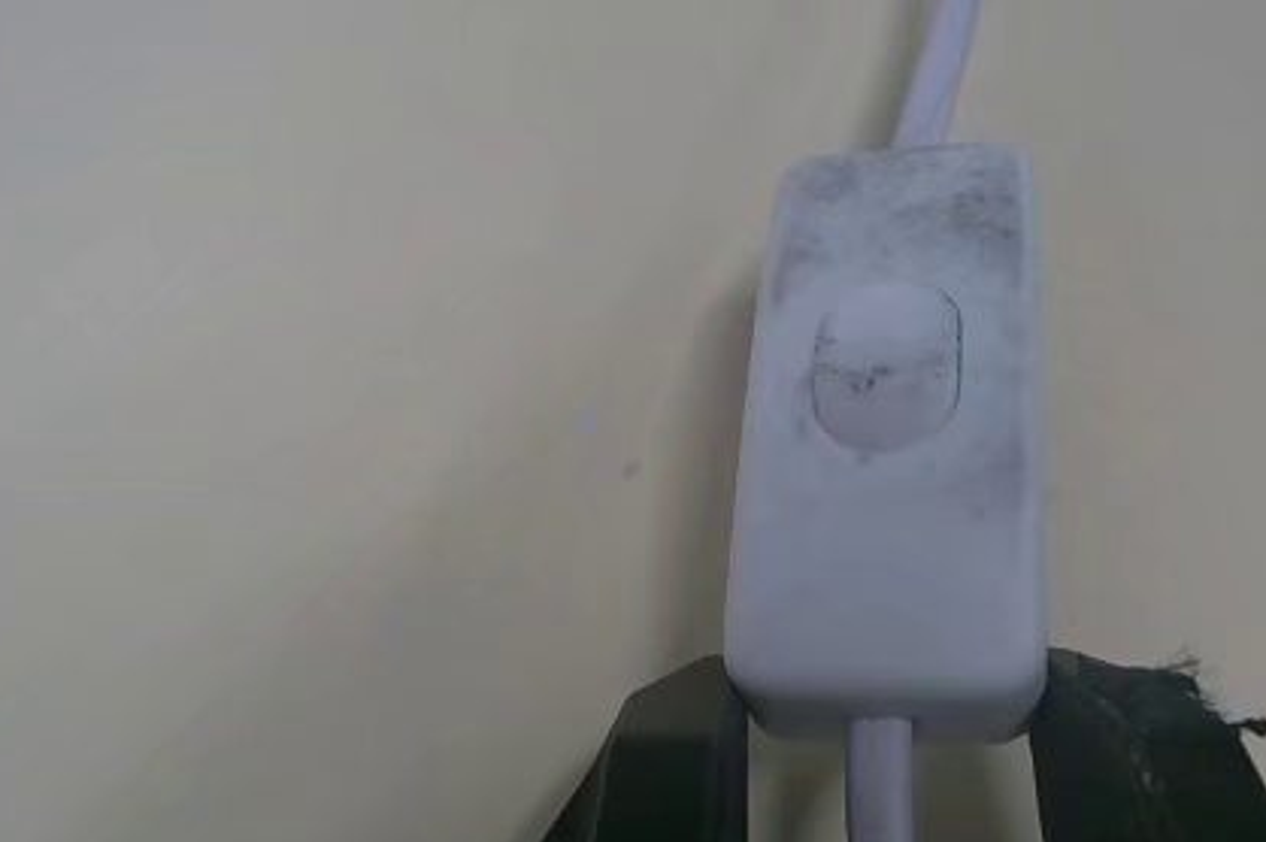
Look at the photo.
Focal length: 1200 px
**Question:** How wide is the switch, so I know how far to open the claw? I need it in millimetres.
**Answer:** 12 mm.

